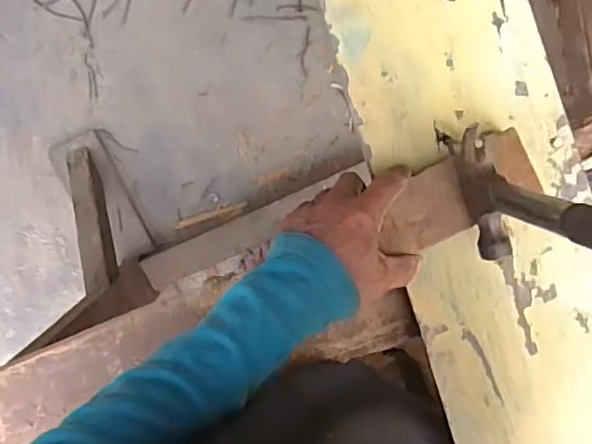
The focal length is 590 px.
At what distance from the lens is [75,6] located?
3.893 feet

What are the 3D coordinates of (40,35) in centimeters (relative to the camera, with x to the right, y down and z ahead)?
(-52.0, -37.9, 118.5)

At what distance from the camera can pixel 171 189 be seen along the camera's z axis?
125.8 centimetres

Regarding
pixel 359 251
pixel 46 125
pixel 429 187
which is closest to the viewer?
pixel 359 251

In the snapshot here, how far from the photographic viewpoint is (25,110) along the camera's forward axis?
1.20 meters

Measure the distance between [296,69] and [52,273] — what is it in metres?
0.69

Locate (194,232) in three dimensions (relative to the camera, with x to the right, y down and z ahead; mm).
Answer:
(-220, 22, 1260)

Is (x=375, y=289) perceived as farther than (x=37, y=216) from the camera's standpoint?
No

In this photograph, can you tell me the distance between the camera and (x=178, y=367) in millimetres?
377

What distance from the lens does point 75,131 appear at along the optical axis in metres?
1.21

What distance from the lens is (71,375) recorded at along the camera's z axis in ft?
1.80

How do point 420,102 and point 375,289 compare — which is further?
point 420,102

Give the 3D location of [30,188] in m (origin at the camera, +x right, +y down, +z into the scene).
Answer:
(-0.560, -0.072, 1.225)

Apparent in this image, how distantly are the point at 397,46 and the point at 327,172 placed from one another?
70.9cm

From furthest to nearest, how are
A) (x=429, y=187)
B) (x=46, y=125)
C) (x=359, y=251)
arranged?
(x=46, y=125)
(x=429, y=187)
(x=359, y=251)

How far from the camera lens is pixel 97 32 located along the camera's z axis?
3.942ft

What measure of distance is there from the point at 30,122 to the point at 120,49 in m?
0.24

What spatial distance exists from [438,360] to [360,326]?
80 mm

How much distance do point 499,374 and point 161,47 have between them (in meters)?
0.98

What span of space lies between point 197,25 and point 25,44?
0.35m

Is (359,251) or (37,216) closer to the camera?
(359,251)

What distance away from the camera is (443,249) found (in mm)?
521

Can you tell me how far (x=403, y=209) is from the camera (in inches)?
19.60
